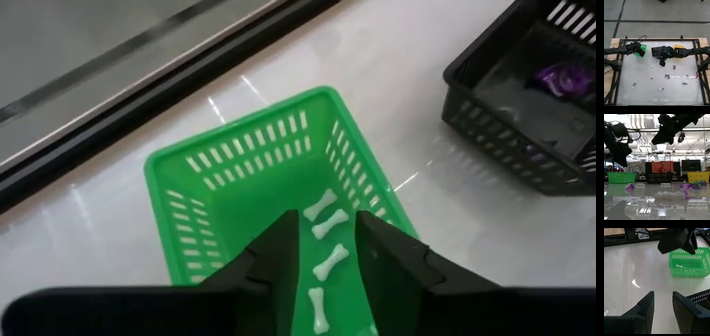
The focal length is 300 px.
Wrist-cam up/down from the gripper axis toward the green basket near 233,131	Up
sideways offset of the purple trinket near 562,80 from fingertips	18.4 centimetres right
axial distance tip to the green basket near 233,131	6.8 centimetres
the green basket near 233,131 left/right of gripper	Left
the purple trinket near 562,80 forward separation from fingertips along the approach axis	13.7 centimetres
